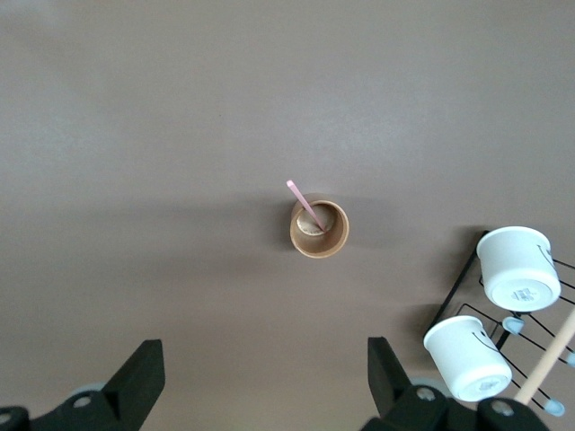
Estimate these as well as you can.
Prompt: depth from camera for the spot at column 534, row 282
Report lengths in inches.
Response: 17.4 inches

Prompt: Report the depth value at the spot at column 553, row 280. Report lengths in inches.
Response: 17.2 inches

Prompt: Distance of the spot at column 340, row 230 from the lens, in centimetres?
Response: 49.2 centimetres

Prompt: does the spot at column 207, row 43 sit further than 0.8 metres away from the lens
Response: no

